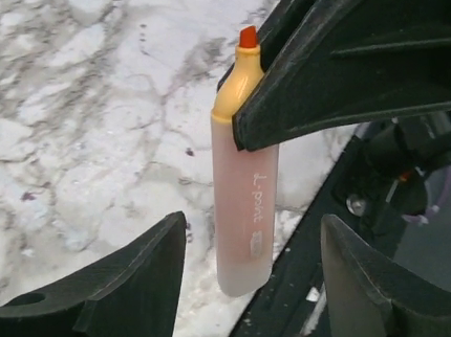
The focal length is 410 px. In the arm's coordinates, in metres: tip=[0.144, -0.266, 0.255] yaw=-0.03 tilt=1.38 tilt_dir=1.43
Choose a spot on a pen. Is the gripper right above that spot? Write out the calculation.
Pen: pixel (244, 219)
Spot straight below the gripper: (253, 223)
Gap right in the picture: about -0.005 m
Gap up in the picture: about 0.000 m
Picture right, in the arm's axes = (cos(yaw), sin(yaw)) = (cos(-0.03), sin(-0.03)) = (1.000, -0.030)
Picture up, in the arm's axes = (-sin(yaw), cos(yaw)) = (0.030, 1.000)
Move = gap right * picture right + gap up * picture up = -0.005 * (1.000, -0.030) + 0.000 * (0.030, 1.000) = (-0.005, 0.000) m
New position = tip + move = (0.144, -0.266) + (-0.005, 0.000) = (0.139, -0.266) m
Distance to move = sqrt((-0.005)^2 + 0.000^2) = 0.005 m
Lined up (within 0.02 m)? 0.005 < 0.02, so yes
